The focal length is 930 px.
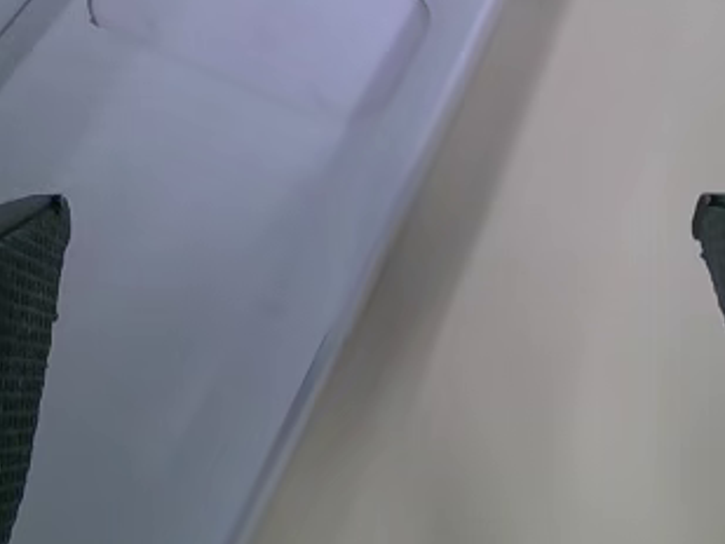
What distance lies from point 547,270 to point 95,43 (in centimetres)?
13.5

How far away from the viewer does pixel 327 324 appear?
0.679 feet

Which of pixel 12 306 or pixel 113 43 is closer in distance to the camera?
pixel 12 306

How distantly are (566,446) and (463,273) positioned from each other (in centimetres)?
4.5

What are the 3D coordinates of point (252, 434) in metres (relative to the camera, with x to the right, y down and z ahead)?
(-0.023, 0.033, 0.195)

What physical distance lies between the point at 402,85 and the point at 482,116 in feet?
0.075

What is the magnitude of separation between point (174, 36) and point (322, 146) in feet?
0.184

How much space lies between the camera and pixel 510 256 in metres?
0.225

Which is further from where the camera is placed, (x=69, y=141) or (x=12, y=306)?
(x=69, y=141)

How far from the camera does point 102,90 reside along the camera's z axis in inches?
9.42

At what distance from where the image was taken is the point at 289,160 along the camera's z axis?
234 millimetres

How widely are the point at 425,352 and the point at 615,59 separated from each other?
0.360 feet

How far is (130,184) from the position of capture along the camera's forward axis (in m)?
0.226

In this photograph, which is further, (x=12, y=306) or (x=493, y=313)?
(x=493, y=313)

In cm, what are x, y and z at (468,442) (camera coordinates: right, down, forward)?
(2.2, 3.5, 20.2)

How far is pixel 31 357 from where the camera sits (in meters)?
0.089

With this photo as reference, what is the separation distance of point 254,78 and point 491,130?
0.212 ft

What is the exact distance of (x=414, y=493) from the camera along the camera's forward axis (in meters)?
0.195

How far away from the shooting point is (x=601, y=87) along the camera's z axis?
0.256 meters

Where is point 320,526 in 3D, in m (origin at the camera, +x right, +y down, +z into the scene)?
(-0.009, 0.049, 0.188)

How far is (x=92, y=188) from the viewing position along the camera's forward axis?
223mm
